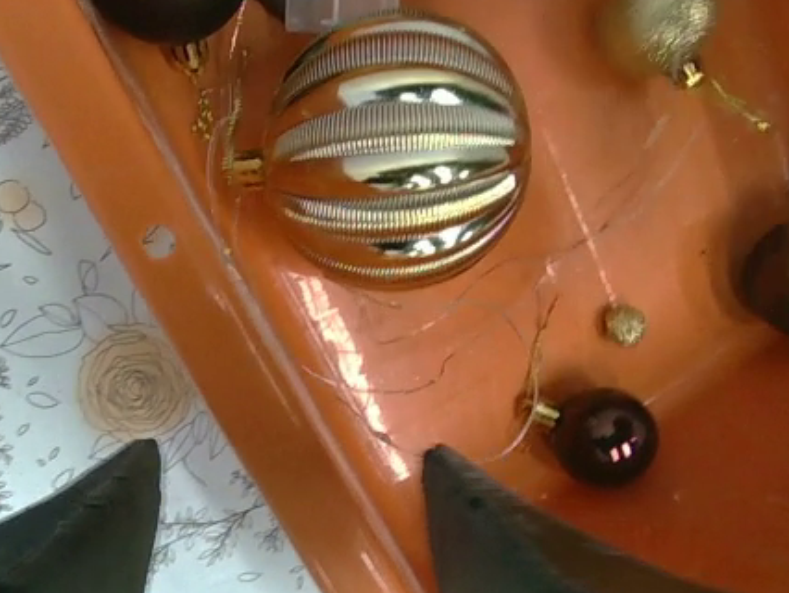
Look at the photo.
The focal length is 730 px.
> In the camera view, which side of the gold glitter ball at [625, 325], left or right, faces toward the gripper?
Left.
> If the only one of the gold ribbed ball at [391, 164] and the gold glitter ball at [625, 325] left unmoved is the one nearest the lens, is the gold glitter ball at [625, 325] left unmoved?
No.
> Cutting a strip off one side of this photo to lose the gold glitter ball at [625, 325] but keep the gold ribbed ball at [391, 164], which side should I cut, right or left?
Right.
